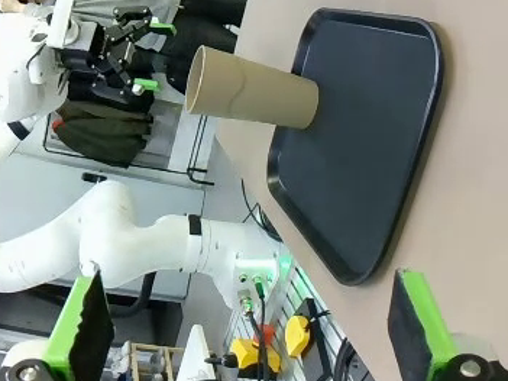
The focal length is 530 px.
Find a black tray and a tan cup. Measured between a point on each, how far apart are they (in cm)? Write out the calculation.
Black tray: at (340, 173), depth ≈ 57.2 cm
Tan cup: at (230, 86), depth ≈ 61.5 cm
Offset across the image ≈ 15.7 cm
Depth offset = 61.5 - 57.2 = 4.3 cm
Total distance = sqrt(offset across the image^2 + depth offset^2) = sqrt(15.7^2 + 4.3^2) = 16.3 cm
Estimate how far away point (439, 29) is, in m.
0.444
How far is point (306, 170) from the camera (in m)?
0.661
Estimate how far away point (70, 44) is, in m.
0.716
